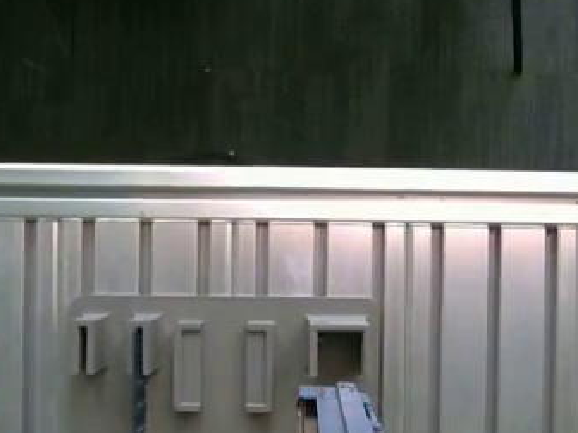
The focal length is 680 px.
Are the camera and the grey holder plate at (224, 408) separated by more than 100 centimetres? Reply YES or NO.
NO

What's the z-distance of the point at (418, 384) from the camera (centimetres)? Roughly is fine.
Estimated at 46 centimetres.

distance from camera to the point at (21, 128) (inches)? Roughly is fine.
Depth: 51 inches.

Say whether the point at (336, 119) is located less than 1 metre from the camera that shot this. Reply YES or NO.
NO

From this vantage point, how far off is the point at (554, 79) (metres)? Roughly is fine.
1.29 metres or so.

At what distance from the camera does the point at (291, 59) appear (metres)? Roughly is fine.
About 1.30 metres from the camera.

